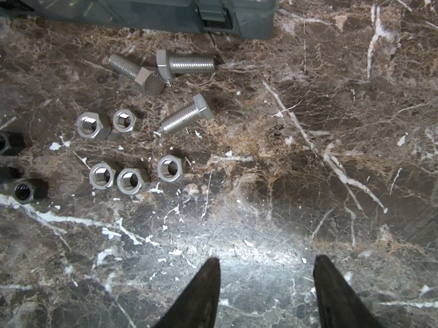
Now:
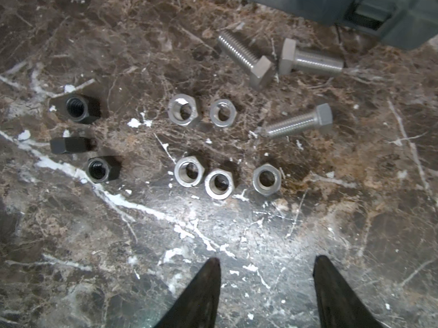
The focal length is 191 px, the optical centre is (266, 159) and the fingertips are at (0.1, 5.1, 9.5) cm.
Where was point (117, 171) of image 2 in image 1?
[44, 191]
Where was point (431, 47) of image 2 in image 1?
[288, 33]
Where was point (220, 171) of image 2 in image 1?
[128, 170]
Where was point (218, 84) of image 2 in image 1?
[121, 99]
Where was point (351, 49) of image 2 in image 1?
[224, 48]
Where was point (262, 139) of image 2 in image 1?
[166, 136]
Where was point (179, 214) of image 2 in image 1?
[105, 218]
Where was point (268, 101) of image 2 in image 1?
[165, 103]
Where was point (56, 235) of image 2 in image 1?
out of view
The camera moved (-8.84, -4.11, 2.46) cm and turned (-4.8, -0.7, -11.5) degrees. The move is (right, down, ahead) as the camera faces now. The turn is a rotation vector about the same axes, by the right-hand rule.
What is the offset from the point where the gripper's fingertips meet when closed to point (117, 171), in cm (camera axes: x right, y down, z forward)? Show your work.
In image 1: (44, 191)
Lens distortion: small
Corrected for the turn = (44, 191) rotated by (4.8, 0.7, 11.5) degrees = (49, 131)
Disparity in x = 49 - 117 = -68 px
Pixels from centre = 49 - 266 = -217 px
Depth = (focal length × move right - pixels from centre × move ahead) / disparity = (191 × (-8.84) - (-217) × 2.46) / (-68) = (-1688.44 - (-533.82)) / (-68) = -1154.62 / (-68) = 17.0 cm
Right of the camera ≈ -13.4 cm
Down from the camera ≈ 1.0 cm
From the fingertips = (right, down, depth) - fingertips = (-13.4, 1.0, 17.0) - (0.1, 5.1, 9.5) = (-13.5, -4.1, 7.5) cm
Between the fingers? no
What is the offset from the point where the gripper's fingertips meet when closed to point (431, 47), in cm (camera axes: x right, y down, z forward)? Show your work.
In image 1: (288, 33)
Lens distortion: small
Corrected for the turn = (288, 33) rotated by (4.8, 0.7, 11.5) degrees = (320, 16)
Disparity in x = 320 - 431 = -111 px
Pixels from centre = 320 - 266 = 54 px
Depth = (focal length × move right - pixels from centre × move ahead) / disparity = (191 × (-8.84) - 54 × 2.46) / (-111) = (-1688.44 - 132.84) / (-111) = -1821.28 / (-111) = 16.4 cm
Right of the camera ≈ 14.2 cm
Down from the camera ≈ -9.0 cm
From the fingertips = (right, down, depth) - fingertips = (14.2, -9.0, 16.4) - (0.1, 5.1, 9.5) = (14.1, -14.1, 6.9) cm
Between the fingers? no
